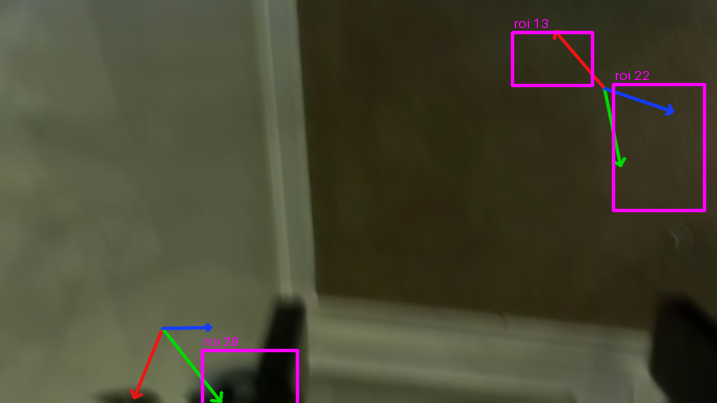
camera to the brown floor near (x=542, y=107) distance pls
34.4 inches
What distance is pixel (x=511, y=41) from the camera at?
34.5 inches
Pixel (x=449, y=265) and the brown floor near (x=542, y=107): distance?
10.6 inches
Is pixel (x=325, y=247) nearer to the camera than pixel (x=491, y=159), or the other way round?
Pixel (x=491, y=159)
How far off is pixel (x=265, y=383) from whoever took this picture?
4.6 inches
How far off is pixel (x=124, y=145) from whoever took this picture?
27.8 inches
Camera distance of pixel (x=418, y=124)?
37.4 inches
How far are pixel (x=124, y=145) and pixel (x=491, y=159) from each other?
19.2 inches
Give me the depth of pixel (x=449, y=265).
38.3 inches
